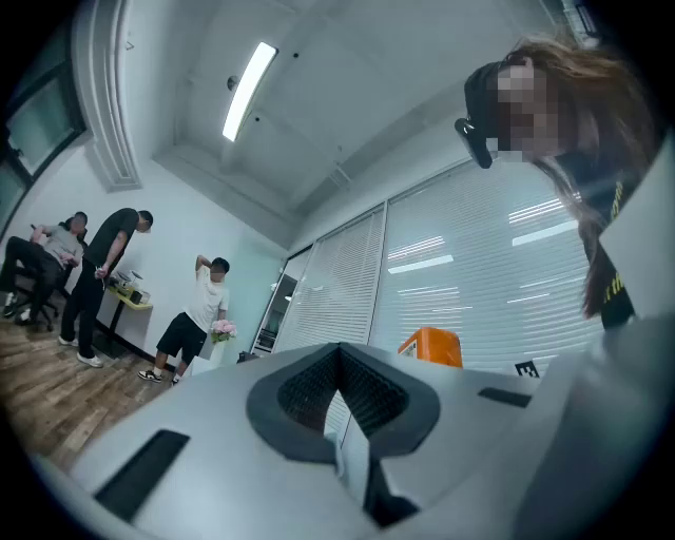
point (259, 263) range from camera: 247.9 cm
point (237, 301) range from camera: 212.6 cm
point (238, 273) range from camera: 222.8 cm
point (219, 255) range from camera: 210.0 cm
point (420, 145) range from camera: 143.3 cm
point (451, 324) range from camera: 55.4 cm
